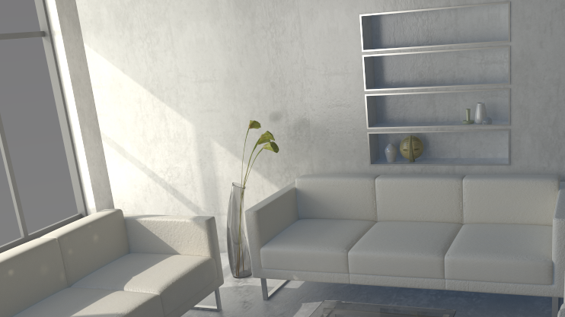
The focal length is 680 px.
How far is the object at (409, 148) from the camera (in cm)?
457.0
